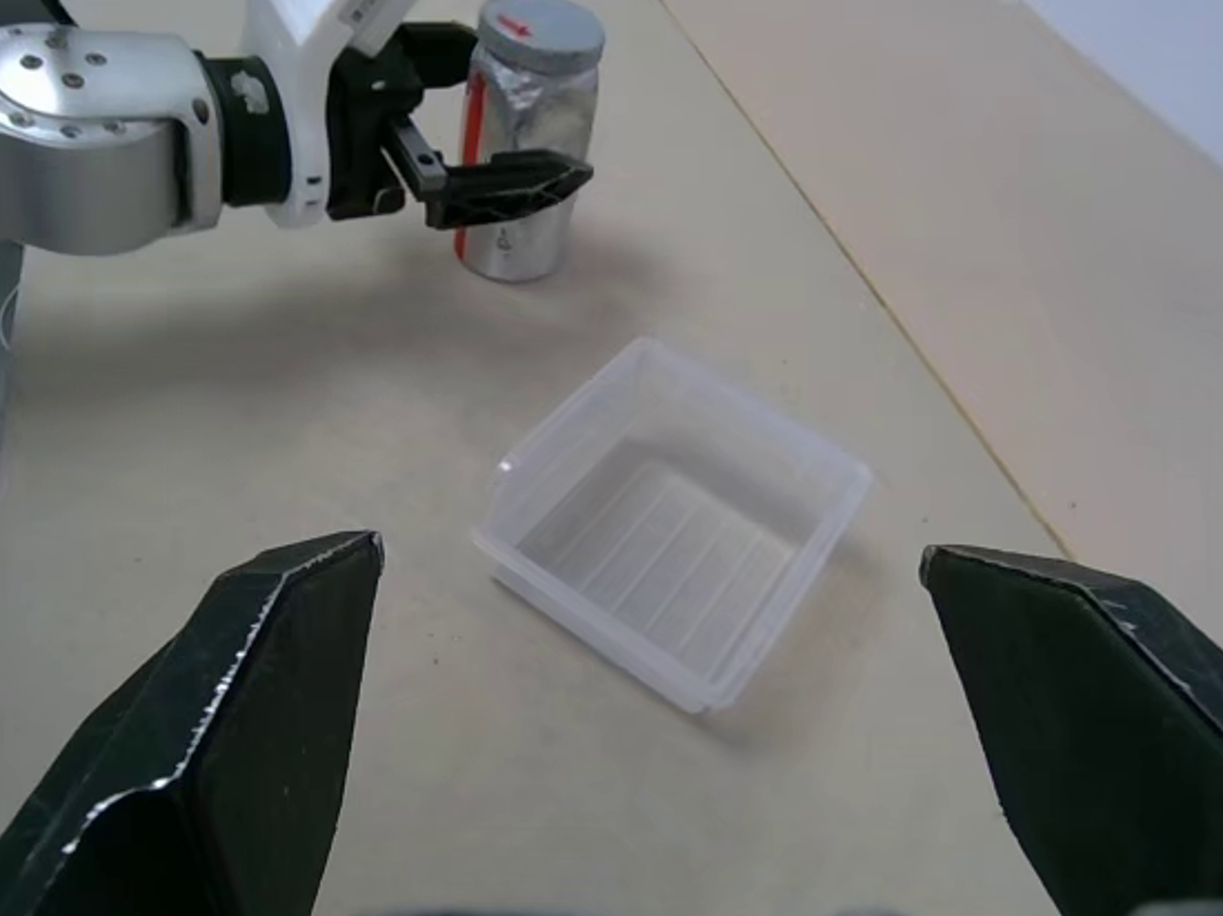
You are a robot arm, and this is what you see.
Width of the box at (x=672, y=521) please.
10.3 centimeters.
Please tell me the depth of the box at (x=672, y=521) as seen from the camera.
32.2 centimeters.
